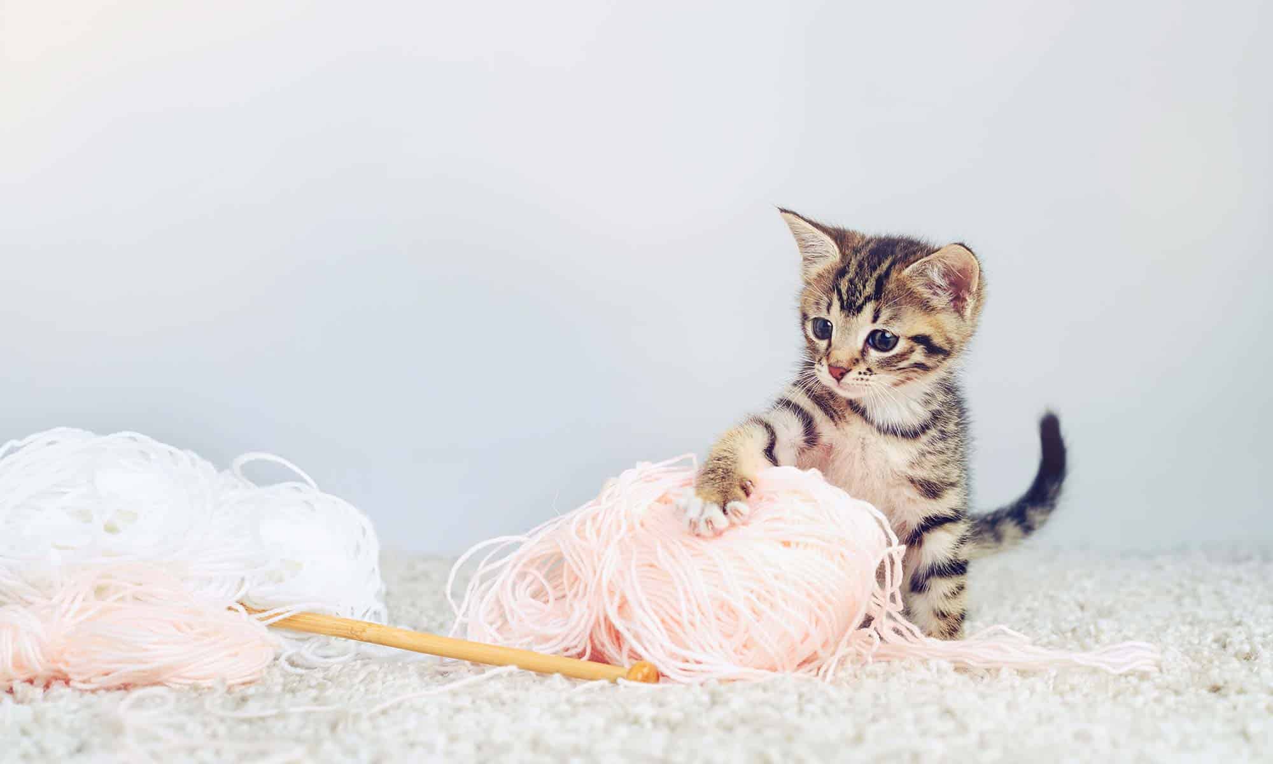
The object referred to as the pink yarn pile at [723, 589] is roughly 11.5 in long.
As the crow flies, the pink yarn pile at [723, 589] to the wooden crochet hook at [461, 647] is 4.3 in.
